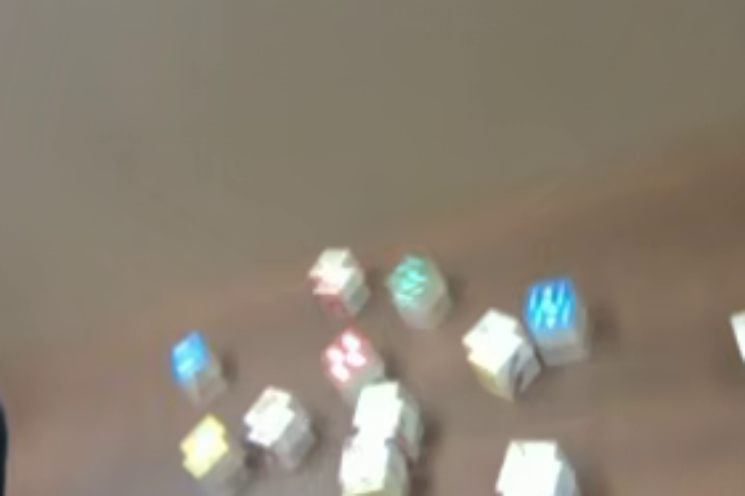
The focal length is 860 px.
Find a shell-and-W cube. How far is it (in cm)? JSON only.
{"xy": [417, 285], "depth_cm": 63.6}
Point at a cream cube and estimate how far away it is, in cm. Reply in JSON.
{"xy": [499, 351], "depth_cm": 53.9}
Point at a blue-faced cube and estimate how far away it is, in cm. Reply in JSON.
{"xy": [552, 314], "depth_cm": 54.1}
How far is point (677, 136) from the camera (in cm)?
67.2
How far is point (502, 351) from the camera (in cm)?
53.8
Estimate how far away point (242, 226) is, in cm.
79.1
